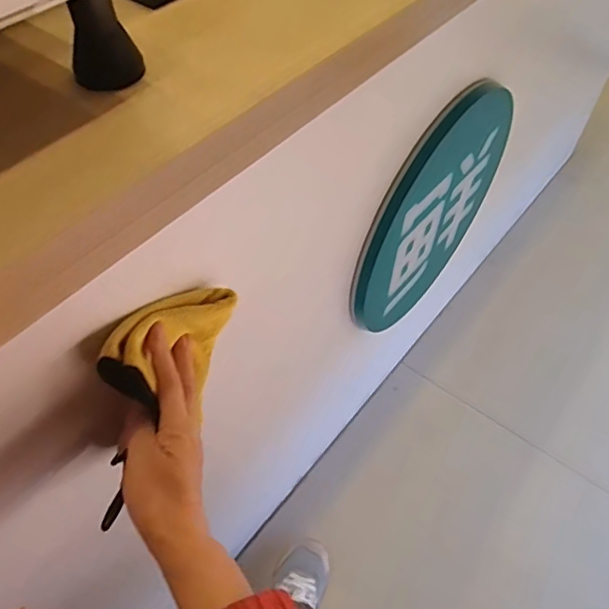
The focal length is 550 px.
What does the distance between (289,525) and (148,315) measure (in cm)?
76.7

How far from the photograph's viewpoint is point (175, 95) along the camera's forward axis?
316 millimetres

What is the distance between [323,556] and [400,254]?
1.819 ft

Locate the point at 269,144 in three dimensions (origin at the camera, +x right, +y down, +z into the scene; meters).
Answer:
(-0.021, -0.098, 0.335)

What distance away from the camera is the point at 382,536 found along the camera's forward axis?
1006 mm

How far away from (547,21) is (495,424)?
830mm

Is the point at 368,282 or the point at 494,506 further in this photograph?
the point at 494,506

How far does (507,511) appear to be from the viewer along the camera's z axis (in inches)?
37.70

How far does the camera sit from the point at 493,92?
69.0 centimetres

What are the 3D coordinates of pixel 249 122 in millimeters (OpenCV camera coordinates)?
(-31, -103, 312)

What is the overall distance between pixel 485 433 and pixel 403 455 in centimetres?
16.0

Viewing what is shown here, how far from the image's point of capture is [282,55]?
0.34m

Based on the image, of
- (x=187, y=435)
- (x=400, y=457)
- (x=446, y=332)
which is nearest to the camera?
(x=187, y=435)

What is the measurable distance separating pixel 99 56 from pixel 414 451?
92.1 centimetres

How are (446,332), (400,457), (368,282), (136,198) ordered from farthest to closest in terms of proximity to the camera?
(446,332) → (400,457) → (368,282) → (136,198)

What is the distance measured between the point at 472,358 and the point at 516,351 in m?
0.09

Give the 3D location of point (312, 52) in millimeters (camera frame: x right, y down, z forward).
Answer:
(5, -157, 343)

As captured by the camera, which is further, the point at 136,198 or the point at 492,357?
the point at 492,357

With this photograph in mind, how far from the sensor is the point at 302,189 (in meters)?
0.77

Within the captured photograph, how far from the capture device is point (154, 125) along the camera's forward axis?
0.968 ft

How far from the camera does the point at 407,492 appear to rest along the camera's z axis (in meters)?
1.03

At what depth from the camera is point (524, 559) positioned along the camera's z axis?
91.8cm
